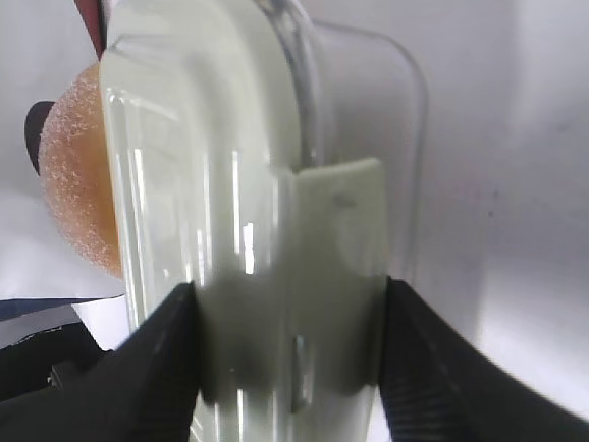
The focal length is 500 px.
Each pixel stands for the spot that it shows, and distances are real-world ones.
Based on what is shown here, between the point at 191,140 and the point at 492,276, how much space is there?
8.1 centimetres

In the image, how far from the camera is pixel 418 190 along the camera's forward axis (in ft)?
0.455

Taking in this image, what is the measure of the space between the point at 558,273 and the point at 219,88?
8.4cm

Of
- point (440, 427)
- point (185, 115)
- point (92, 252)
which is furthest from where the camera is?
point (92, 252)

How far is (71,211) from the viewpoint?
241 mm

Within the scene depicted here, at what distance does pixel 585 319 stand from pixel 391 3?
3.56 inches

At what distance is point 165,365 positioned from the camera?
85 millimetres

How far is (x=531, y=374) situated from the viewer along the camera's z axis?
12.4 cm

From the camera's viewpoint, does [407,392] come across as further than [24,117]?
No

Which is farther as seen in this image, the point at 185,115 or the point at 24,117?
the point at 24,117

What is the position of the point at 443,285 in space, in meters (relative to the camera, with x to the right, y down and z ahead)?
(0.042, 0.018, 0.140)

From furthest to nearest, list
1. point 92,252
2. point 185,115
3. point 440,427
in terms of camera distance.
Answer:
point 92,252 > point 185,115 > point 440,427

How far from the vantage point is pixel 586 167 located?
0.336 feet

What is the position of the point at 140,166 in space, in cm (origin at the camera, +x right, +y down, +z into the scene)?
(-4.3, -1.5, 13.9)

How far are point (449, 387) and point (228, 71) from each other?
6.8 centimetres

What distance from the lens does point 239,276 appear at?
9.9cm

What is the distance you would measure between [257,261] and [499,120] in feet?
0.215

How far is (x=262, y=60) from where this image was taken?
0.092 meters

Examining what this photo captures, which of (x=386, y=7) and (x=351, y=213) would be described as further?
(x=386, y=7)

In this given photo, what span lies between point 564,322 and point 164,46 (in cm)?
11.1

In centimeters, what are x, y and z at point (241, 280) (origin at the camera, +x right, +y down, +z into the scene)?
(-1.1, 1.2, 9.9)

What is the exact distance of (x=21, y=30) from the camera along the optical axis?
291mm

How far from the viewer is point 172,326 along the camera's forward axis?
94 millimetres
